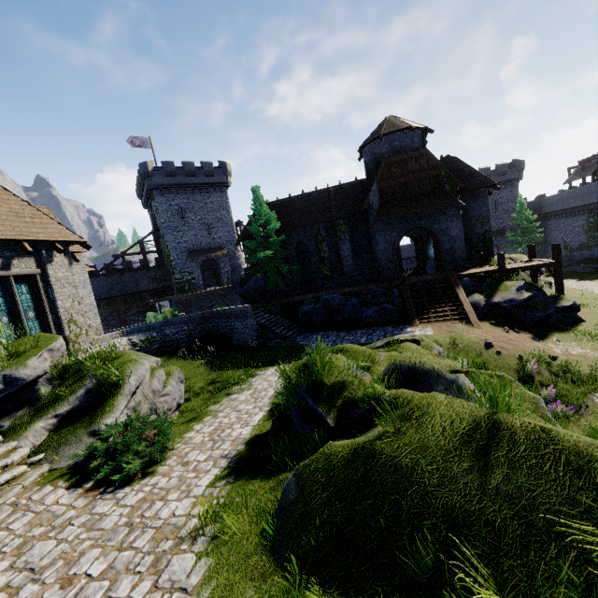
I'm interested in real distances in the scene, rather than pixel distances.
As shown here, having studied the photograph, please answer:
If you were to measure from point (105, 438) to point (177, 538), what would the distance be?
3.93 m

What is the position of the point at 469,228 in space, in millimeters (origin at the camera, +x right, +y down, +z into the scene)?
(13768, -5696, 24141)

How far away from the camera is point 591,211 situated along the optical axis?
40.5 meters

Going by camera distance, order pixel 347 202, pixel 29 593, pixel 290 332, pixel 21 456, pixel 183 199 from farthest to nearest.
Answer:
1. pixel 183 199
2. pixel 347 202
3. pixel 290 332
4. pixel 21 456
5. pixel 29 593

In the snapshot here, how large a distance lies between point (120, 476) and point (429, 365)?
794 cm

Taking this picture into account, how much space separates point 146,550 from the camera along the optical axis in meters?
4.69

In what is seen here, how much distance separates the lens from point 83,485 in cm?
657

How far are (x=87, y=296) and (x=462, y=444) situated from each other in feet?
70.7

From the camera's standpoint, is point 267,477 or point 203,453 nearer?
point 267,477

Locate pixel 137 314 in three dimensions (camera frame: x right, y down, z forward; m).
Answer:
(-21.28, 2.04, 39.47)

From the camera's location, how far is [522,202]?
43.6 m

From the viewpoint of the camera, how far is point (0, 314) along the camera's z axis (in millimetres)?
12266

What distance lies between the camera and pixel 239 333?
19766 mm

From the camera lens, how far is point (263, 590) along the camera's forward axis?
3811 mm

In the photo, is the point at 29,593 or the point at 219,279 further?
the point at 219,279

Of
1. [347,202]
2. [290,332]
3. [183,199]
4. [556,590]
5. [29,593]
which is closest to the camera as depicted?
[556,590]

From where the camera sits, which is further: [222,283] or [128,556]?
[222,283]

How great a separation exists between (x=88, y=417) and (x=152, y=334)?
39.6 ft

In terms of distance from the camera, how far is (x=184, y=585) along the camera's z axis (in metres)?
4.01

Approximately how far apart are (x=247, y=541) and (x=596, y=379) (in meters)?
14.6

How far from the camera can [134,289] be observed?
38.8 meters

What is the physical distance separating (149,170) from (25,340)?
3435cm

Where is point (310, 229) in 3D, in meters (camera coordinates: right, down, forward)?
(1.06, -6.33, 27.20)
